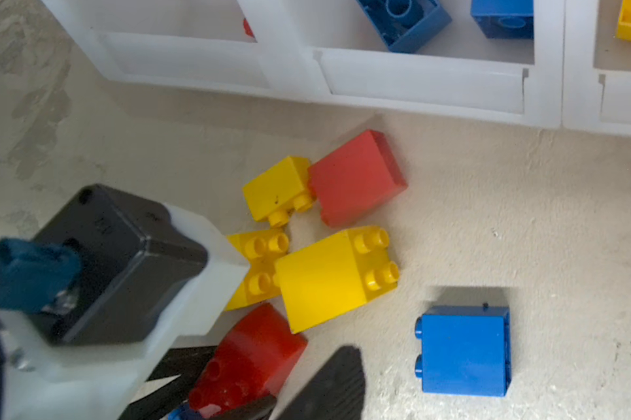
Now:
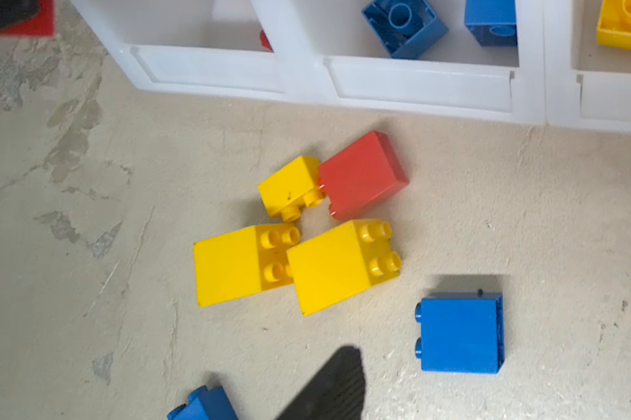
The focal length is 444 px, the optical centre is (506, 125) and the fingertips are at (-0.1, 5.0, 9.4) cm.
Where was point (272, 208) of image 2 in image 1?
[258, 212]
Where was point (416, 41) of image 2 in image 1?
[416, 32]
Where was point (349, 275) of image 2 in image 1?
[343, 289]
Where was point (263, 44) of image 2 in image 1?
[246, 33]
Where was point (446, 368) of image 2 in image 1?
[448, 388]
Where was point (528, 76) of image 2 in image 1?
[544, 75]
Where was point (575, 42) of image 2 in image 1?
[597, 37]
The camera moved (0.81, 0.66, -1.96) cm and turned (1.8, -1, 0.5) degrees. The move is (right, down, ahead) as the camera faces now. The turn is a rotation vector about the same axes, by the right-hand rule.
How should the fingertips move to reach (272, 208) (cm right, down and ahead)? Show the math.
Same point in image 1: (258, 212)
Lens distortion: small
Corrected for the turn = (258, 212) rotated by (-1.8, 1, -0.5) degrees = (267, 228)
Shift in y = 228 - 208 = 20 px
Pixels from centre = 228 - 125 = 103 px
Depth = (focal length * move down - pixels from centre * move ahead) / shift = (444 * 0.66 - 103 * (-1.96)) / 20 = (293.04 - (-201.88)) / 20 = 494.92 / 20 = 24.7 cm
Right of the camera ≈ -12.9 cm
Down from the camera ≈ 4.3 cm
From the fingertips = (right, down, depth) - fingertips = (-12.9, 4.3, 24.7) - (-0.1, 5.0, 9.4) = (-12.8, -0.7, 15.3) cm
Between the fingers? no
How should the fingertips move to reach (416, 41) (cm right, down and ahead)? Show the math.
Same point in image 1: (416, 32)
Lens distortion: small
Corrected for the turn = (416, 32) rotated by (-1.8, 1, -0.5) degrees = (424, 48)
Shift in x = 424 - 416 = 8 px, too small to triangulate
Depth by eye ≈ 23.3 cm
Right of the camera ≈ -4.7 cm
Down from the camera ≈ -4.1 cm
From the fingertips = (right, down, depth) - fingertips = (-4.7, -4.1, 23.3) - (-0.1, 5.0, 9.4) = (-4.6, -9.1, 13.9) cm
Between the fingers? no
